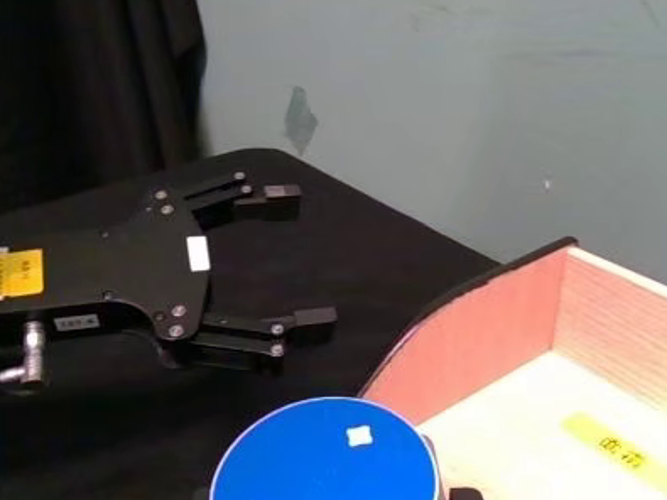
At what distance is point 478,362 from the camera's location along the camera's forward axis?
278 mm

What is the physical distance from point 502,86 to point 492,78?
0.035 feet

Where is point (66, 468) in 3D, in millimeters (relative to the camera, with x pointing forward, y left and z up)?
(367, 154, -126)

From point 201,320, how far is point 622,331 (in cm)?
17.3

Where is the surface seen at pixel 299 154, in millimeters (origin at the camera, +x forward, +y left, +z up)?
(773, 39, 108)

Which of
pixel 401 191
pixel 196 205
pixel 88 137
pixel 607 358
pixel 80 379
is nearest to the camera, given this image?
pixel 607 358

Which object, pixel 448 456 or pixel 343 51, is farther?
pixel 343 51

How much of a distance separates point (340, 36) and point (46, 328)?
447 mm

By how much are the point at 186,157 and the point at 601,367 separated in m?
0.750

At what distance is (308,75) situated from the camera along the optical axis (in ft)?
2.318

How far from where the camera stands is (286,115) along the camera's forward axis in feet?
2.531

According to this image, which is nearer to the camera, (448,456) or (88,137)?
(448,456)

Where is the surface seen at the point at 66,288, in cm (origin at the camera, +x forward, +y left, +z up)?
(27.7, 11.3, -1.6)

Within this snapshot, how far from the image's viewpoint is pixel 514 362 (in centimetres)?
29.5

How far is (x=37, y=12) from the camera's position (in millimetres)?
826

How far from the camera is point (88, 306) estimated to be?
27.5 centimetres

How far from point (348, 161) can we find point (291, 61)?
129 millimetres

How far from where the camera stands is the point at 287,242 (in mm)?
596

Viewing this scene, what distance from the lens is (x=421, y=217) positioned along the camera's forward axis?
2.039 ft

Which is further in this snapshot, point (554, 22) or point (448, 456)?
point (554, 22)

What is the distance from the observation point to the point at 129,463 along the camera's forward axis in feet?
1.207

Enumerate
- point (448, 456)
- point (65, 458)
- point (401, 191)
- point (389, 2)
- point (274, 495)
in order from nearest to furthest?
1. point (274, 495)
2. point (448, 456)
3. point (65, 458)
4. point (389, 2)
5. point (401, 191)

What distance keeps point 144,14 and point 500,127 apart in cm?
52.8
